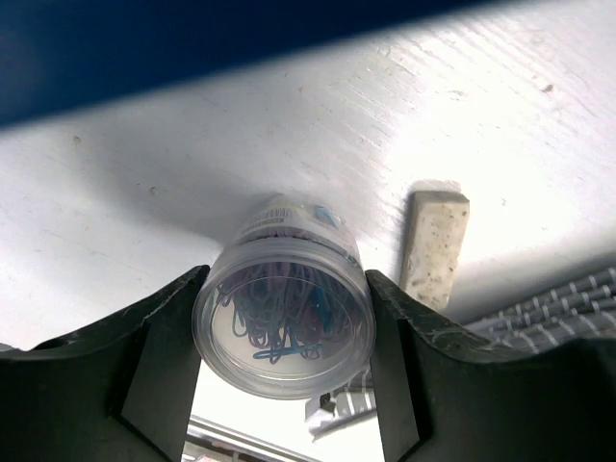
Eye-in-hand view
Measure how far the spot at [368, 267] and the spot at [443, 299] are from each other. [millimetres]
36 mm
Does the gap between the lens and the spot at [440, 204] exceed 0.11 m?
Yep
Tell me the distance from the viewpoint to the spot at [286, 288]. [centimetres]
11.9 cm
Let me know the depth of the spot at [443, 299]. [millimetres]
167 mm
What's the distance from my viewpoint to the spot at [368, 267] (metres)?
0.172 m
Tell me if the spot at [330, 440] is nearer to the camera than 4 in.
Nope
